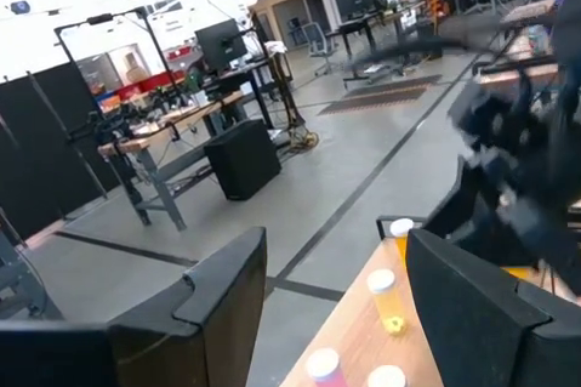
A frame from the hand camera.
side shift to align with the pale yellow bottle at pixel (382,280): right: 0.060 metres
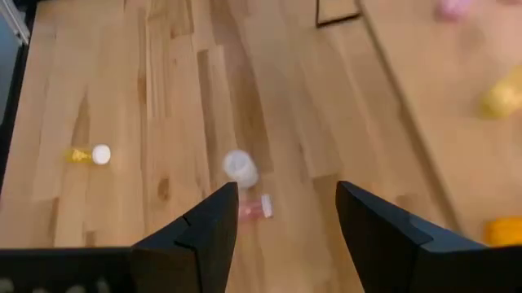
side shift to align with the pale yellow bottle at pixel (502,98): right: 0.168 metres
